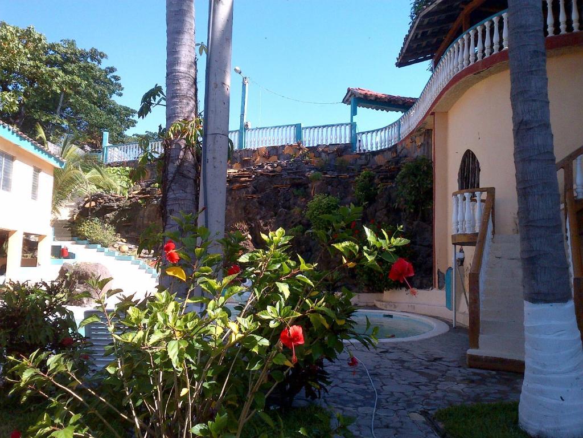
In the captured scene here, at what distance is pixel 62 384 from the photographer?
327 centimetres

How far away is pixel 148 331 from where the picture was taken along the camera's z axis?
2.35 meters

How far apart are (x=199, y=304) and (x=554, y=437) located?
2.86 meters

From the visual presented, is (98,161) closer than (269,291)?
No

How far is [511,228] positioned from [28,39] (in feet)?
83.0

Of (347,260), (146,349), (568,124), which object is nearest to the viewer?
(146,349)

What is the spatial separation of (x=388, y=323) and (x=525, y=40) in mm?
8154

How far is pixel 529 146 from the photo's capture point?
150 inches

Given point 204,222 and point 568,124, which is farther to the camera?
point 568,124

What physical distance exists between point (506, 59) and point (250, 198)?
11073 mm

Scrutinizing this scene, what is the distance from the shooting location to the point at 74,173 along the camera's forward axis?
19.6 metres

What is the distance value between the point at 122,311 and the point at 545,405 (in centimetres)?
316

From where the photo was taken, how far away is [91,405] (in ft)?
9.99

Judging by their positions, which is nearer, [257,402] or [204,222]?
[257,402]

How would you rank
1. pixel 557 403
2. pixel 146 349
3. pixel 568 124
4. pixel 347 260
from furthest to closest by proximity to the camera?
1. pixel 568 124
2. pixel 557 403
3. pixel 347 260
4. pixel 146 349

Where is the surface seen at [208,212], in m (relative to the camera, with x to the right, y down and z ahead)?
(-0.72, -0.06, 4.09)

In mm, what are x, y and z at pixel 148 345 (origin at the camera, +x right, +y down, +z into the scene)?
(-694, 611, 2287)

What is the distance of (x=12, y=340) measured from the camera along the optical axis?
4125 millimetres

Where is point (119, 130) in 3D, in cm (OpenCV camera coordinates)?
(-1164, -598, 3189)

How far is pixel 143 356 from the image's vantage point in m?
2.67

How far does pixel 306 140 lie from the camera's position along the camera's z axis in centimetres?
1895

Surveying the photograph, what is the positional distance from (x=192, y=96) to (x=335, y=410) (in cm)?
330

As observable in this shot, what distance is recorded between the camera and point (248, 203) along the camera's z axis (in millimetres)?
18047
